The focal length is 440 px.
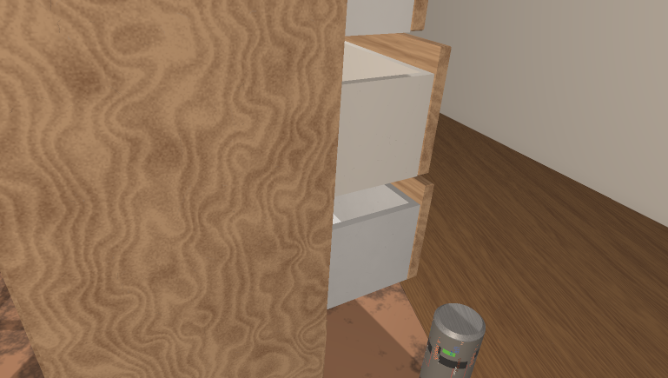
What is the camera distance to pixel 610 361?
1.67m

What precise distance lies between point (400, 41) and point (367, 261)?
0.699 ft

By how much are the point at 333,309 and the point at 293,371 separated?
0.21 m

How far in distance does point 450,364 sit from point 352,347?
16.3 cm

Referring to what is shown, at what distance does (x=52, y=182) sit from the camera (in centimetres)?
24.2

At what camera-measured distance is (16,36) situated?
205 millimetres

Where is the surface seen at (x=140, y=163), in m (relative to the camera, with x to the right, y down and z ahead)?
(-0.117, -0.015, 0.262)

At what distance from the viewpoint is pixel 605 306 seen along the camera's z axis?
1928 mm

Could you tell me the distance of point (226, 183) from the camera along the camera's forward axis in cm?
29.9

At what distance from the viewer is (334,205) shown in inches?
23.21

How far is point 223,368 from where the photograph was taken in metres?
0.38

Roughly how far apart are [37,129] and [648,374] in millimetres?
2043

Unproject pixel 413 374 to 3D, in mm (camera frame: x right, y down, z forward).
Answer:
(100, 234, 553)

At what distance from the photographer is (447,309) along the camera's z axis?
0.47 metres

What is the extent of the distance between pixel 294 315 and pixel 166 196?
0.17 meters

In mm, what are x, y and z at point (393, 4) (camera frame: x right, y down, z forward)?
(43, -135, 324)

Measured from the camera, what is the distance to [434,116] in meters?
0.40
